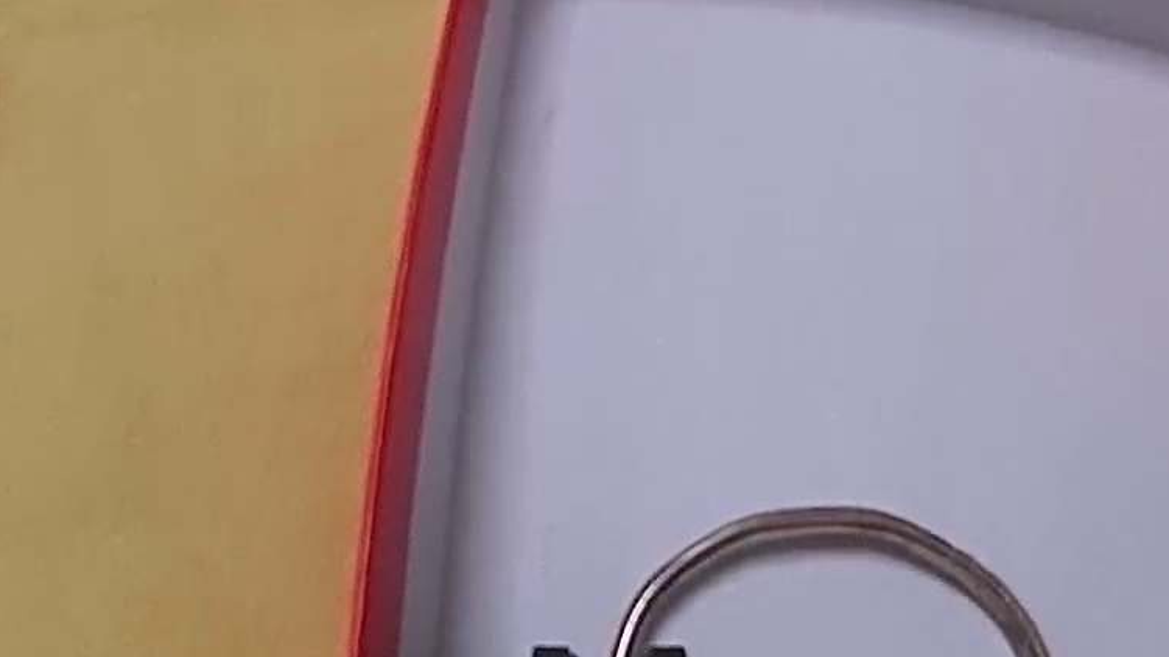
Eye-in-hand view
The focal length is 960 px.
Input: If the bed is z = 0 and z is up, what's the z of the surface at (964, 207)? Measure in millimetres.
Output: Approx. 0mm.
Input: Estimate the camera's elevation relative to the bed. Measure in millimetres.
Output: Approx. 126mm.
